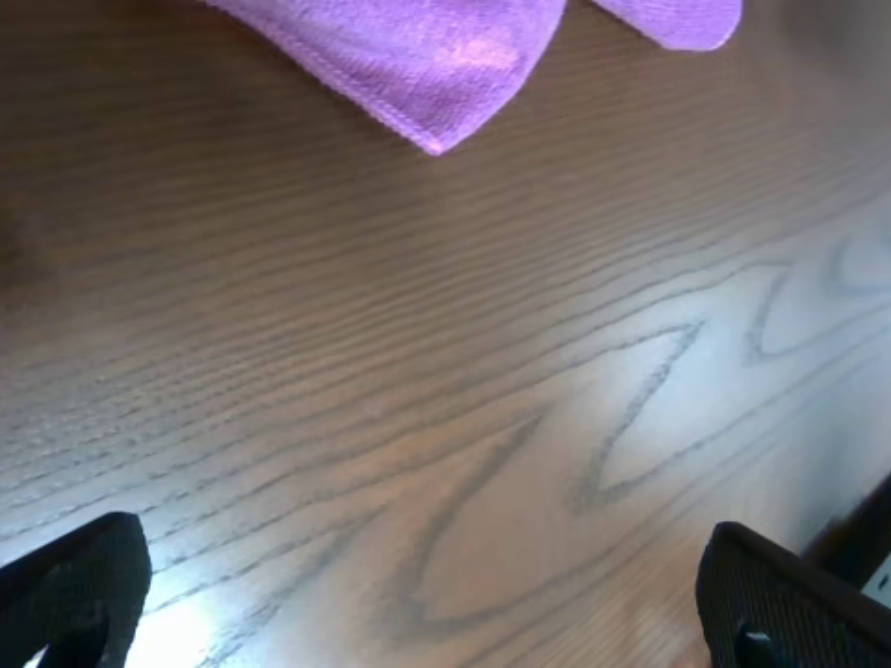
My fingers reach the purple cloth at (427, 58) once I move 0 centimeters right, 7 centimeters up and 12 centimeters forward.
